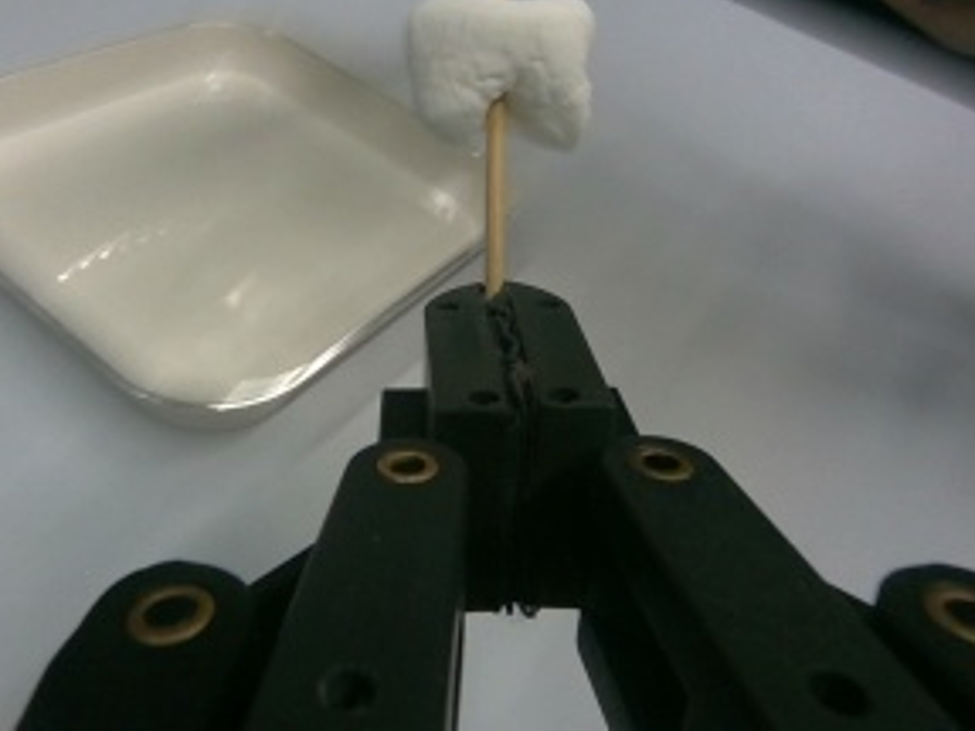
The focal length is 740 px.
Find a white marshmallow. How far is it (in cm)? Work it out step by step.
Position in the image: (507, 69)
Opposite edges: (412, 71), (586, 71)
Span in the image = 586 − 412 = 174 px
Actual span ≈ 2.8 cm
Depth = focal length × actual span ÷ span in the image = 740 × 2.8 ÷ 174 = 11.9 cm
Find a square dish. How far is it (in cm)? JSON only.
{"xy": [195, 222], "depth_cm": 23.2}
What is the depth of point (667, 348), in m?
0.24
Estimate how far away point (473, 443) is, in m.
0.08
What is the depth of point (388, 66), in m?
0.33
